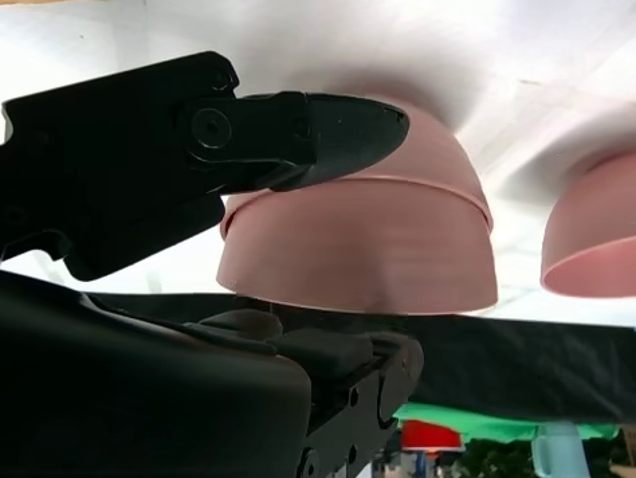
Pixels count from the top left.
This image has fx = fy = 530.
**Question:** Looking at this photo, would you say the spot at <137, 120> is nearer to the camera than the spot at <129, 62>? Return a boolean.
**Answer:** True

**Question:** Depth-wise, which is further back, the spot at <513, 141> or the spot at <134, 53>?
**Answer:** I'd go with the spot at <513, 141>.

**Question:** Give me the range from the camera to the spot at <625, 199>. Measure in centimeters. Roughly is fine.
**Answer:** It's roughly 25 centimetres from the lens.

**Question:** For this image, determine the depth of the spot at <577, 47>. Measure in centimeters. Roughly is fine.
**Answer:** I'd say 20 centimetres.

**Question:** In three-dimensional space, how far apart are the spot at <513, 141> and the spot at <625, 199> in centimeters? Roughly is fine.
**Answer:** I get 6 centimetres.

